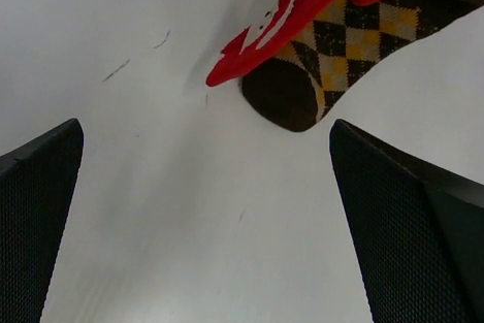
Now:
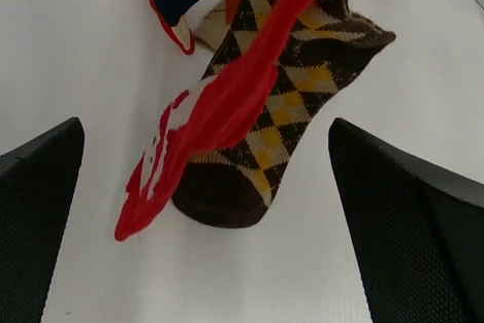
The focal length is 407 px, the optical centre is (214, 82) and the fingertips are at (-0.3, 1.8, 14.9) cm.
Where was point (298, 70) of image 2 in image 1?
[391, 9]
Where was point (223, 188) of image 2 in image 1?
[294, 85]
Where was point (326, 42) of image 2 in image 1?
out of view
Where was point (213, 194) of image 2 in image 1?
[281, 90]
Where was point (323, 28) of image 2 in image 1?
out of view
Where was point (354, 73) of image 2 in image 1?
[436, 28]
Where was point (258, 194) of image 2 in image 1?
[316, 105]
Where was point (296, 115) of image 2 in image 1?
[368, 53]
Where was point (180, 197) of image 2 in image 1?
[249, 85]
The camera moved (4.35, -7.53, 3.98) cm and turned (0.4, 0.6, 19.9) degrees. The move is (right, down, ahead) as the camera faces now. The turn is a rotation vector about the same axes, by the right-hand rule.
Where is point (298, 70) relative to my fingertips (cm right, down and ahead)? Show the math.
In image 1: (391, 9)
Lens distortion: small
Corrected for the turn = (391, 9) rotated by (-0.4, -0.6, -19.9) degrees = (351, -43)
Disparity in y = -43 − 70 = -113 px
Pixels from centre = -43 − 82 = -125 px
Depth = (focal length × move down − pixels from centre × move ahead) ÷ disparity = (407 × (-7.53) − (-125) × 3.98) ÷ (-113) = (-3064.71 − (-497.5)) ÷ (-113) = -2567.21 ÷ (-113) = 22.7 cm
Right of the camera = (x − centre x) × depth ÷ focal length = (298 − 214) × 22.7 ÷ 407 = 4.7 cm
Down from the camera = (y − centre y) × depth ÷ focal length = (70 − 82) × 22.7 ÷ 407 = -0.7 cm
Offset = (right, down, depth) − fingertips = (4.7, -0.7, 22.7) − (-0.3, 1.8, 14.9) = (5.0, -2.5, 7.8) cm
If I closed now, would that point be between the fingertips? no
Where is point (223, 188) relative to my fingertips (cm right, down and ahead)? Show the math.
In image 1: (294, 85)
Lens distortion: small
Corrected for the turn = (294, 85) rotated by (-0.4, -0.6, -19.9) degrees = (286, 61)
Disparity in y = 61 − 188 = -127 px
Pixels from centre = 61 − 82 = -21 px
Depth = (focal length × move down − pixels from centre × move ahead) ÷ disparity = (407 × (-7.53) − (-21) × 3.98) ÷ (-127) = (-3064.71 − (-83.58)) ÷ (-127) = -2981.13 ÷ (-127) = 23.5 cm
Right of the camera = (x − centre x) × depth ÷ focal length = (223 − 214) × 23.5 ÷ 407 = 0.5 cm
Down from the camera = (y − centre y) × depth ÷ focal length = (188 − 82) × 23.5 ÷ 407 = 6.1 cm
Offset = (right, down, depth) − fingertips = (0.5, 6.1, 23.5) − (-0.3, 1.8, 14.9) = (0.8, 4.3, 8.6) cm
If I closed now, would that point be between the fingertips? no
